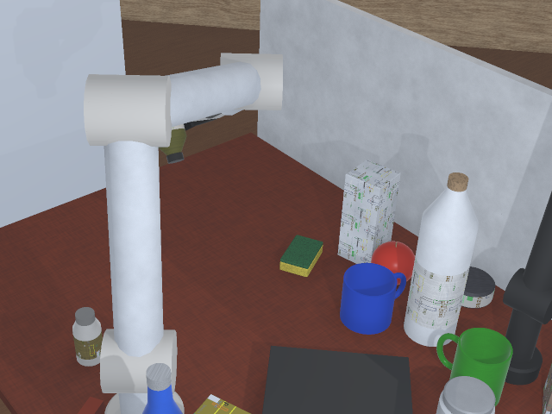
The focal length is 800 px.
Prompt: Estimate how far from the lens the sponge seen at x=301, y=255 is. I need it in m.
Response: Measured from the camera, the sponge seen at x=301, y=255 is 1.50 m away.

Prompt: For my depth test, please say which of the spot at pixel x=362, y=239 and the spot at pixel x=376, y=405 is the farther object.
Response: As for the spot at pixel x=362, y=239 and the spot at pixel x=376, y=405, the farther away is the spot at pixel x=362, y=239.

Prompt: Of the two, the bottle seen at x=87, y=337 and the spot at pixel x=150, y=98, which is closest to the camera?
Response: Between the bottle seen at x=87, y=337 and the spot at pixel x=150, y=98, the lens is nearest to the spot at pixel x=150, y=98.

Prompt: Determine whether the spot at pixel x=130, y=206 is positioned farther from the camera than the spot at pixel x=501, y=321. Write 1 for yes and 0 for no.
Response: 0

Prompt: Camera-to-mug seen at x=369, y=308 range? I need it in m.
Response: The image puts the mug seen at x=369, y=308 at a depth of 1.33 m.

